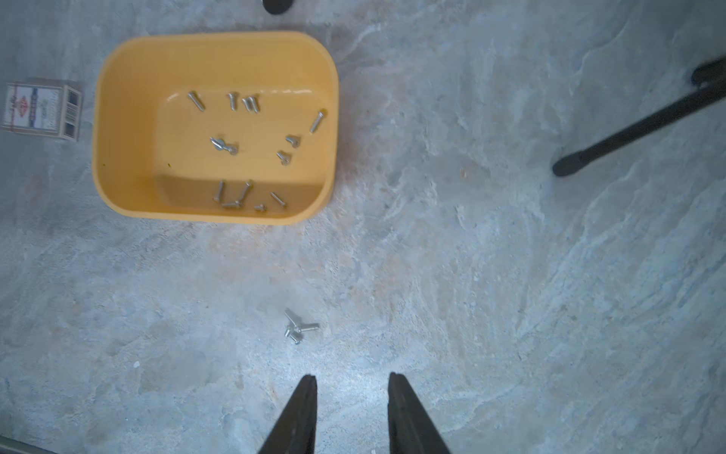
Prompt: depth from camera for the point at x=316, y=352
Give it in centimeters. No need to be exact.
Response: About 30 cm.

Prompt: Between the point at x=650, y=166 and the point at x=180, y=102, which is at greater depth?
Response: It's the point at x=180, y=102.

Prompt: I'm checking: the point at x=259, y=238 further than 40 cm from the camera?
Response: no

